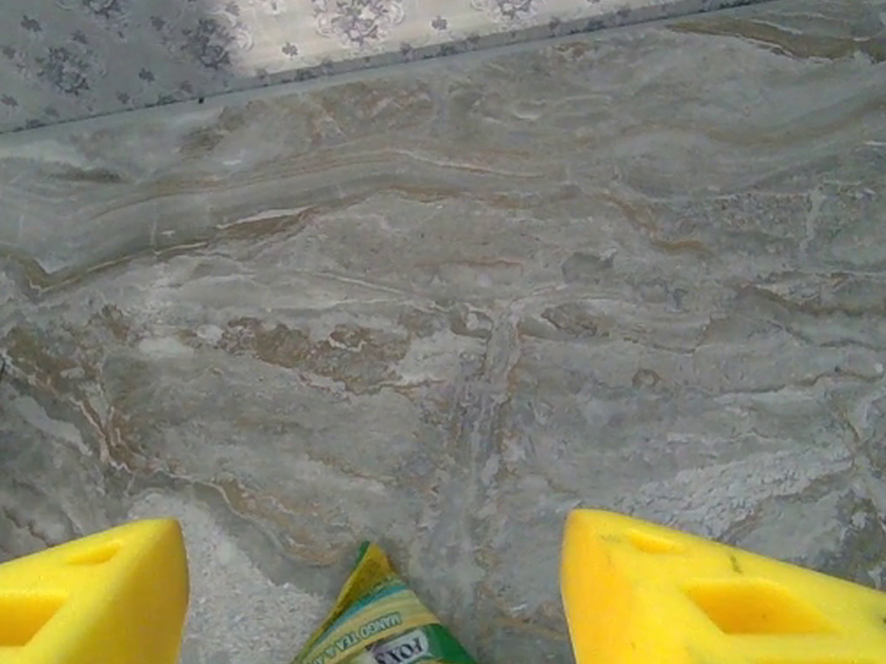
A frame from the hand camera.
The alignment correction needed for the packet in the end effector's frame is 7 mm to the right and 216 mm down.
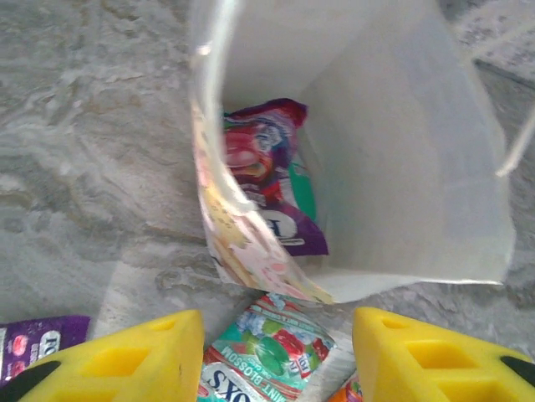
The alignment correction needed for the purple packet at 27,341 in the end effector's frame is 230 mm to the left and 175 mm down.
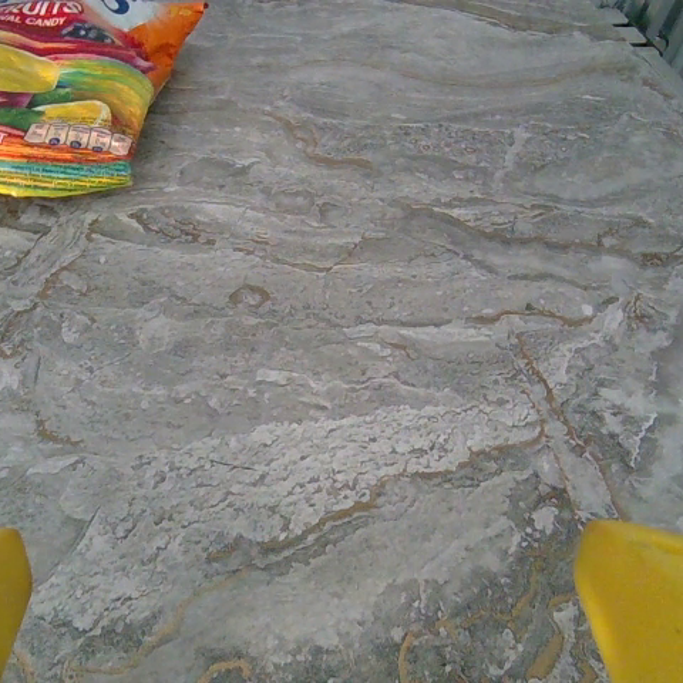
The alignment correction needed for the bag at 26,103 in the end effector's frame is 114 mm to the left and 64 mm up.
